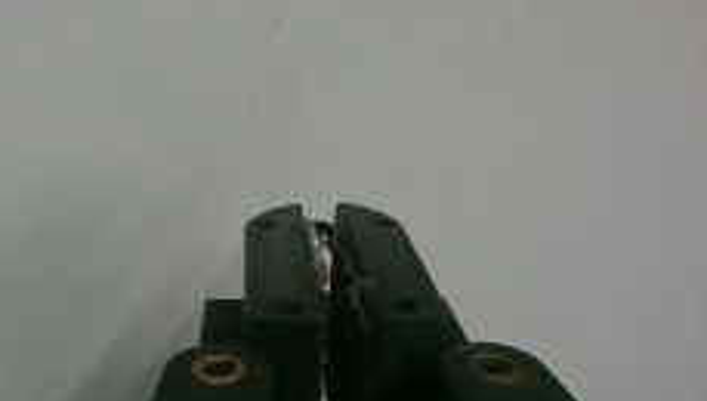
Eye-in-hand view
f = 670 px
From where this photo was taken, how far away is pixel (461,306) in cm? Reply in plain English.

The distance between the lens and pixel (461,306) is 16.4 centimetres.

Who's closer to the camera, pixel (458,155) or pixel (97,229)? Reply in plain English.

Measured from the camera, the closer of pixel (458,155) and pixel (97,229) is pixel (97,229).

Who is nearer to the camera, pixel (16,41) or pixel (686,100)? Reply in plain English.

Comparing pixel (16,41) and pixel (686,100), the smaller distance from the camera belongs to pixel (16,41).

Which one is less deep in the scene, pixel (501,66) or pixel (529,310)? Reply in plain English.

Looking at pixel (501,66) and pixel (529,310), the camera sits closer to pixel (529,310).

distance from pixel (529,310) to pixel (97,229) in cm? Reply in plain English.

The 3D distance between pixel (529,310) and pixel (97,229) comes to 10.5 centimetres.

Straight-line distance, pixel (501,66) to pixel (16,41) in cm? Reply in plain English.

Measured point to point, pixel (501,66) and pixel (16,41) are 14.1 centimetres apart.

